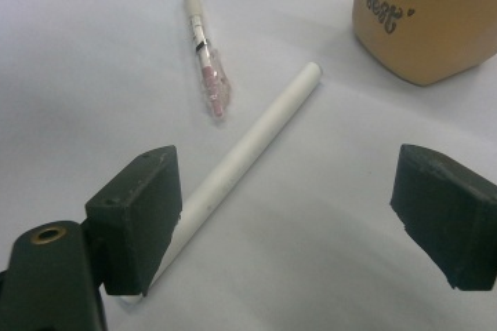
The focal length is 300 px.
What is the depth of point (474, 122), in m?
0.148
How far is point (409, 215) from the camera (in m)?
0.091
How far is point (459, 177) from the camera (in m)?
0.075
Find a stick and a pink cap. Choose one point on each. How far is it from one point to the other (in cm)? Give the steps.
Stick: at (250, 148), depth ≈ 14.5 cm
Pink cap: at (209, 68), depth ≈ 17.6 cm
Gap across the image ≈ 5.5 cm
Depth gap = 17.6 - 14.5 = 3.1 cm
Total distance = sqrt(gap across the image^2 + depth gap^2) = sqrt(5.5^2 + 3.1^2) = 6.3 cm
